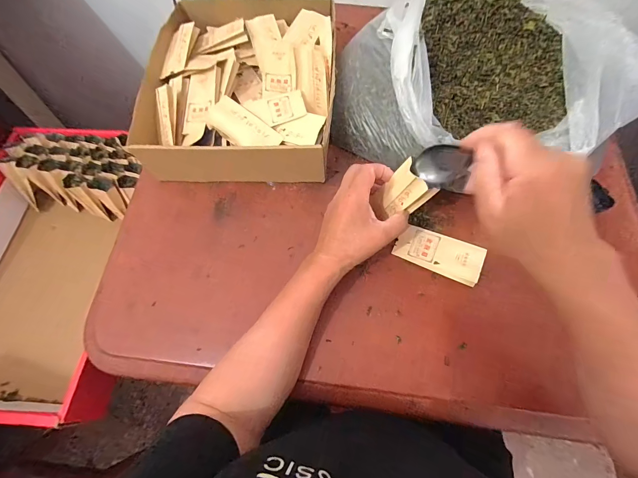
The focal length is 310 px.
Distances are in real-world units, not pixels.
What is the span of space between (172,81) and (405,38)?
0.345 meters

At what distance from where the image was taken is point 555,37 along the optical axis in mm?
399

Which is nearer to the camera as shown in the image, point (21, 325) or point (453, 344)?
point (453, 344)

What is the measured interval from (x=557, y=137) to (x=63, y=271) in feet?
3.032

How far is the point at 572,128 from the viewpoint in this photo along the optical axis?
0.361 metres

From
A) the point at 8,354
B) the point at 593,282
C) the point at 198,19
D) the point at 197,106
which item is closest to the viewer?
the point at 593,282

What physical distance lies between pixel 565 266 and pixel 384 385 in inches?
9.31

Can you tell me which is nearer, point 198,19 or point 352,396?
point 352,396

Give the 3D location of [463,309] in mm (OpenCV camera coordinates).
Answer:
(181, 88, 392)

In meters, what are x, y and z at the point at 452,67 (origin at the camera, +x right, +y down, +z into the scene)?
(0.192, -0.246, 0.444)

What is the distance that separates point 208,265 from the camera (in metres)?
0.427

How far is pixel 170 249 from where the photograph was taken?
1.422 feet

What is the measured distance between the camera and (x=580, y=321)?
0.245m

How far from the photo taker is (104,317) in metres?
0.411

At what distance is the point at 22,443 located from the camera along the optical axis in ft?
2.534

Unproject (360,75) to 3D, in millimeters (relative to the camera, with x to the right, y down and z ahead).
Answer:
(60, -233, 440)

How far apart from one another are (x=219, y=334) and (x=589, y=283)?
389mm

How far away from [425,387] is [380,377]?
5.3 cm

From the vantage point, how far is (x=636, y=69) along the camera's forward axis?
35.5cm

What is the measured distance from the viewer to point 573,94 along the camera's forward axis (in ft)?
1.191

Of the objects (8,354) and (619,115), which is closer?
(619,115)

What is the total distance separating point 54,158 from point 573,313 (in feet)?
2.750

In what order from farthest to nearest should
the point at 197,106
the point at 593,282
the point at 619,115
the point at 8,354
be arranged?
1. the point at 8,354
2. the point at 197,106
3. the point at 619,115
4. the point at 593,282
